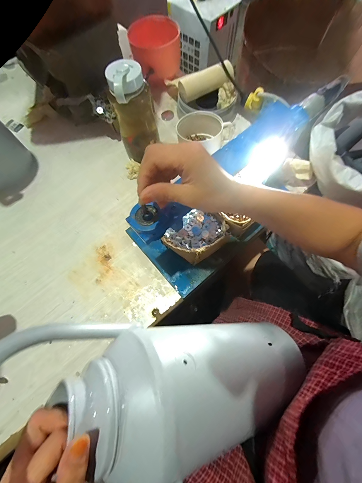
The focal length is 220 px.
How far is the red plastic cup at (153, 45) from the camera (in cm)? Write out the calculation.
Opposite edges: (153, 14), (153, 83)
Actual size ≈ 19.8 cm
Size in pixels = 83 - 14 = 69 px
Depth = focal length * actual size / size in pixels = 220 * 19.8 / 69 = 63.1 cm
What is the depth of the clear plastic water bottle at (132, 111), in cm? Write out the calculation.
Opposite edges: (109, 63), (140, 162)
Actual size ≈ 22.8 cm
Size in pixels = sqrt((140 - 109)^2 + (162 - 63)^2) = 104 px
Depth = focal length * actual size / size in pixels = 220 * 22.8 / 104 = 48.2 cm
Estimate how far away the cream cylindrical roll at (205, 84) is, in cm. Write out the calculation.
Opposite edges: (178, 92), (233, 69)
Actual size ≈ 15.8 cm
Size in pixels = sqrt((233 - 178)^2 + (92 - 69)^2) = 60 px
Depth = focal length * actual size / size in pixels = 220 * 15.8 / 60 = 57.9 cm
